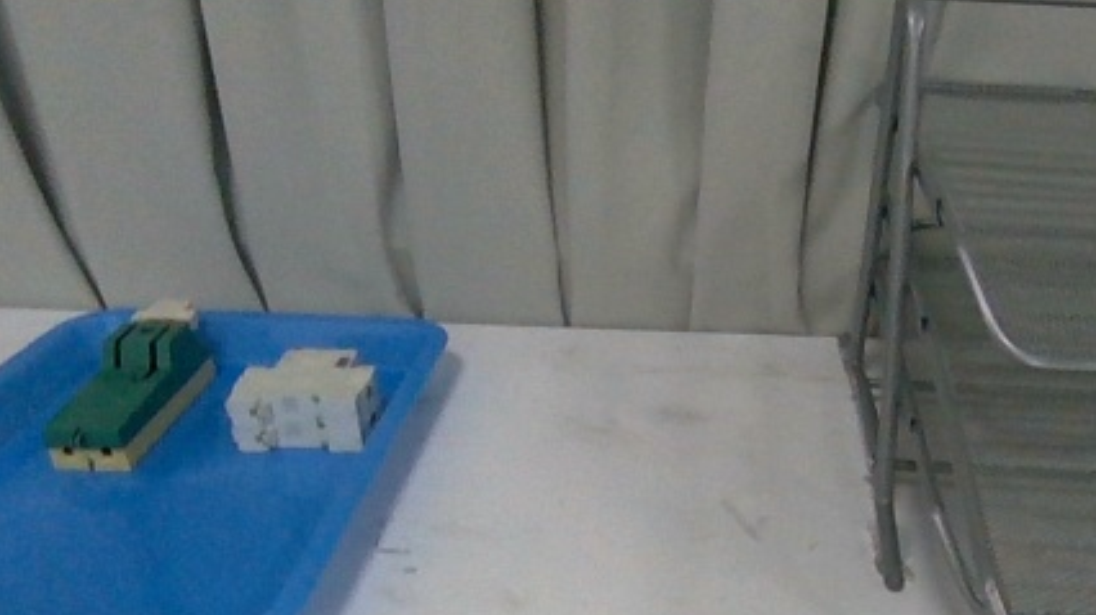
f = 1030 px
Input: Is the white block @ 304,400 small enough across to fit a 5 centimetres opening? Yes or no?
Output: No
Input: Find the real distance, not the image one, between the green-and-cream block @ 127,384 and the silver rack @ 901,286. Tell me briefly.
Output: Just about 46.7 centimetres.
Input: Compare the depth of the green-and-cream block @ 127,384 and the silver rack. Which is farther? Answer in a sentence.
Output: It's the green-and-cream block.
